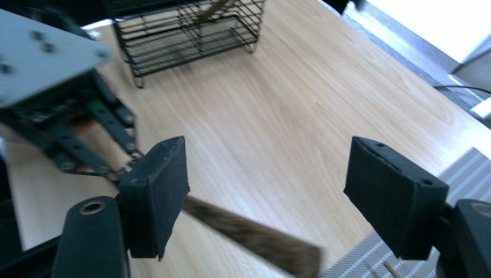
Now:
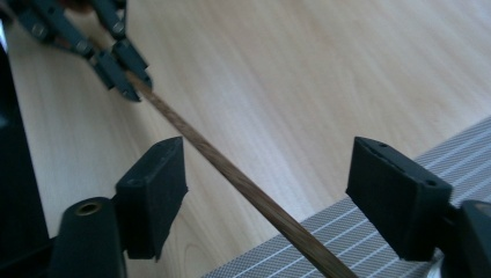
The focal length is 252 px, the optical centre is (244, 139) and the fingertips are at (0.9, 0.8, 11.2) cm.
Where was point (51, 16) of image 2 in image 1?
[76, 151]
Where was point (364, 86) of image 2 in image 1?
[331, 161]
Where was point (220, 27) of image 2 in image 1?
[203, 117]
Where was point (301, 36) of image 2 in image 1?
[273, 120]
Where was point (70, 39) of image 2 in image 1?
[92, 165]
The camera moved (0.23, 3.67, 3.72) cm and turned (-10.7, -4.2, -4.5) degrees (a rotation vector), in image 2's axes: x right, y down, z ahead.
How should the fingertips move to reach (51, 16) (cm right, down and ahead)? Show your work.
Same point in image 1: (76, 151)
Lens distortion: small
Corrected for the turn = (76, 151) rotated by (10.7, 4.2, 4.5) degrees = (101, 92)
Disparity in y = 92 - 16 = 76 px
Pixels from centre = 92 - 139 = -47 px
Depth = (focal length × move down - pixels from centre × move ahead) / disparity = (252 × 3.67 - (-47) × 3.72) / 76 = (924.84 - (-174.84)) / 76 = 1099.68 / 76 = 14.5 cm
Right of the camera = (x - centre x) × depth / focal length = (51 - 244) × 14.5 / 252 = -11.1 cm
Down from the camera = (y - centre y) × depth / focal length = (16 - 139) × 14.5 / 252 = -7.1 cm
Offset = (right, down, depth) - fingertips = (-11.1, -7.1, 14.5) - (0.9, 0.8, 11.2) = (-12.0, -7.9, 3.3) cm
Would closing now pinch that exact spot? no
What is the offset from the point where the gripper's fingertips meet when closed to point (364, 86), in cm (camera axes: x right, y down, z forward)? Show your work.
Same point in image 1: (331, 161)
Lens distortion: small
Corrected for the turn = (331, 161) rotated by (10.7, 4.2, 4.5) degrees = (352, 121)
Disparity in y = 121 - 86 = 35 px
Pixels from centre = 121 - 139 = -18 px
Depth = (focal length × move down - pixels from centre × move ahead) / disparity = (252 × 3.67 - (-18) × 3.72) / 35 = (924.84 - (-66.96)) / 35 = 991.8 / 35 = 28.3 cm
Right of the camera = (x - centre x) × depth / focal length = (364 - 244) × 28.3 / 252 = 13.5 cm
Down from the camera = (y - centre y) × depth / focal length = (86 - 139) × 28.3 / 252 = -6.0 cm
Offset = (right, down, depth) - fingertips = (13.5, -6.0, 28.3) - (0.9, 0.8, 11.2) = (12.6, -6.8, 17.1) cm
Would closing now pinch that exact spot? no
